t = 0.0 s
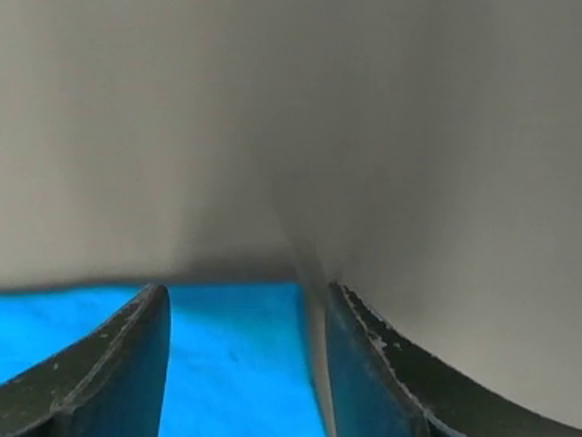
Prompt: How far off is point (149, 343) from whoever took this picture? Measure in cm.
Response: 11.8 centimeters

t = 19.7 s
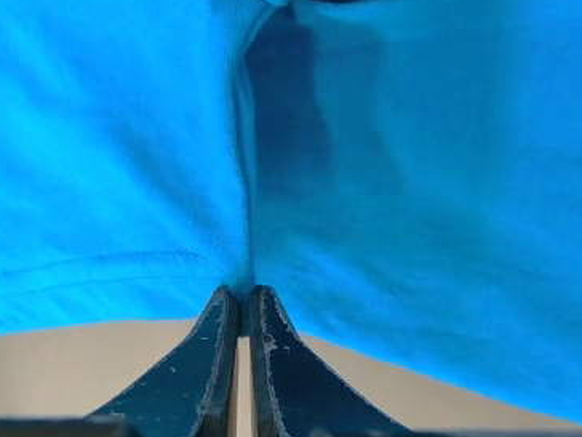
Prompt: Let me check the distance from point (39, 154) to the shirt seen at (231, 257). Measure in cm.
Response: 7.3 centimeters

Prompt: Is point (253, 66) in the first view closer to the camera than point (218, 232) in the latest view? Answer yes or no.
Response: yes

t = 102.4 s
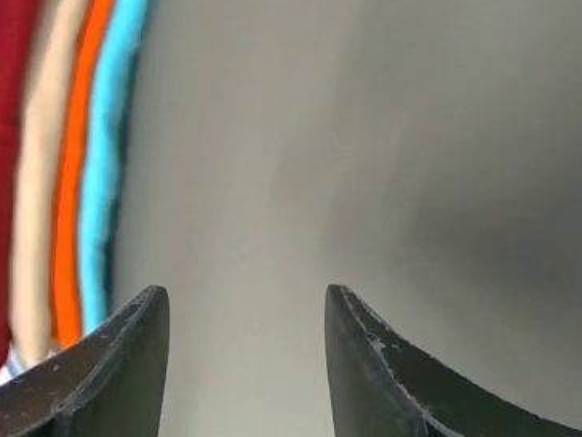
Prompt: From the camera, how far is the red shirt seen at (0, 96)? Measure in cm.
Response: 21.2 centimeters

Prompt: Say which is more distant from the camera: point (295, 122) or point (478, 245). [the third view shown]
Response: point (295, 122)

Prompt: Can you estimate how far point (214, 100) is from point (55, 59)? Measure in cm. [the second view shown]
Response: 5.3 centimeters

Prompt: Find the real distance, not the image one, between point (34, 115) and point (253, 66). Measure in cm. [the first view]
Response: 5.8 centimeters

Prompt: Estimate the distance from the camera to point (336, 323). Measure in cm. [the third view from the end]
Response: 13.4 centimeters

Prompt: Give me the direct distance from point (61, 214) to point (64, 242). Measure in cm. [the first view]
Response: 0.8 centimeters

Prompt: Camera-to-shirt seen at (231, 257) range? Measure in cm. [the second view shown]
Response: 16.0 centimeters

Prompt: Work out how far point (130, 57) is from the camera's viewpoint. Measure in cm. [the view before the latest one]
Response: 16.4 centimeters

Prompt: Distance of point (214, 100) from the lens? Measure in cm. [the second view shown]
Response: 15.5 centimeters

